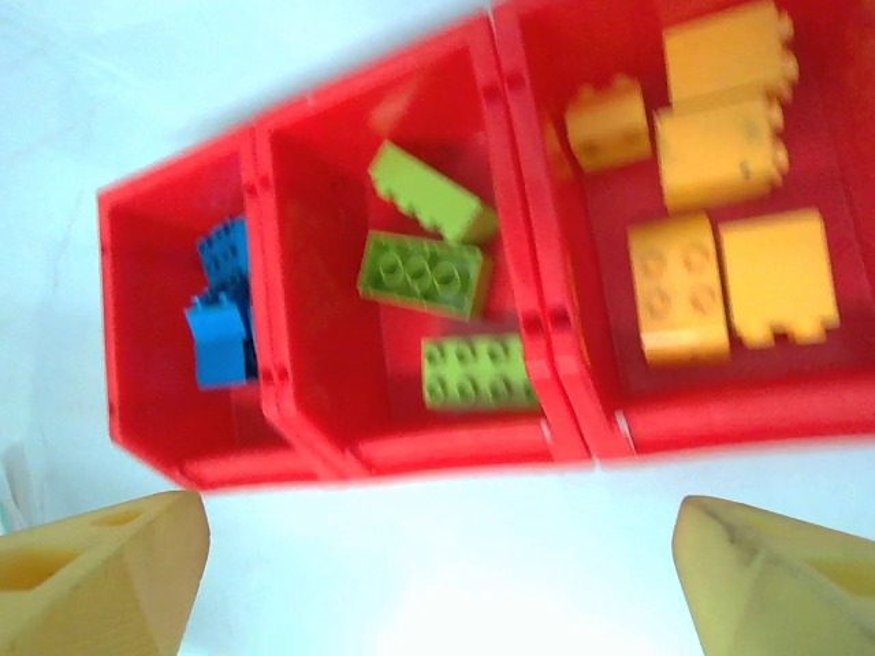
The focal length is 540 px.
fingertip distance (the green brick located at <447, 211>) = 184 millimetres.
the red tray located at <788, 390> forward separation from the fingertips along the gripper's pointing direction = 85 millimetres.
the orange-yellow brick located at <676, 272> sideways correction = Right by 95 millimetres.
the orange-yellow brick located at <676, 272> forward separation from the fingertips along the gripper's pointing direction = 136 millimetres.
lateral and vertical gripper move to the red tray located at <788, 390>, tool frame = Right by 118 millimetres, then down by 28 millimetres.
